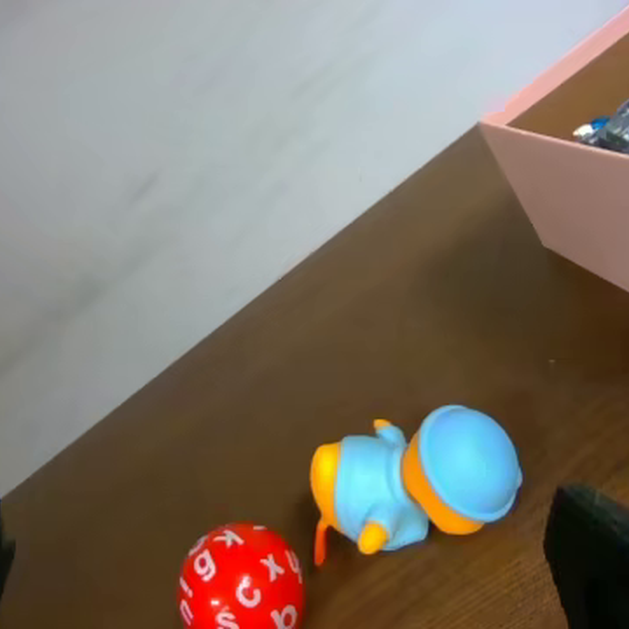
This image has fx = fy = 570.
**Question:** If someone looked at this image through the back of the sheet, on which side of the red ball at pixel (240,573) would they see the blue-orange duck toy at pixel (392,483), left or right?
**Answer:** left

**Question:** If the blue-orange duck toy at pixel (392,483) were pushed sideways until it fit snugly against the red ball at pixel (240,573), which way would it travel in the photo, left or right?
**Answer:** left

